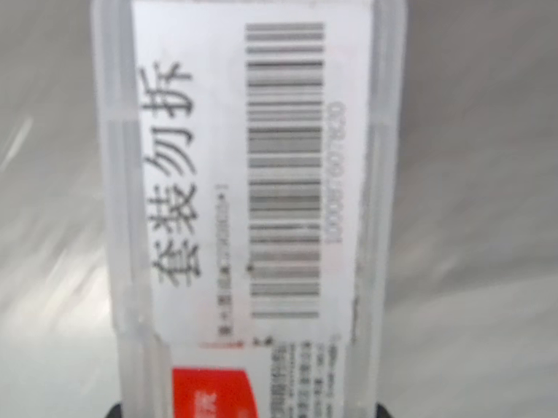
Prompt: What's the z-distance of the surface at (494, 44) from the camera? Answer in cm. No need to be exact. Just the number.
Response: 9

Prompt: Does the surface at (104, 355) lie farther from the camera than the surface at (25, 72)? (yes/no)
Response: Yes.

Prompt: Which of the surface at (15, 174) and the surface at (465, 388) is the camera farther from?
Response: surface at (465, 388)

Prompt: Would you say the surface at (400, 188) or the surface at (197, 49) is farther from the camera?
Response: surface at (400, 188)

Prompt: What distance is there between the surface at (104, 355) and the surface at (25, 72)? Answer in cm. No need to be exact. Just the number.
Response: 7

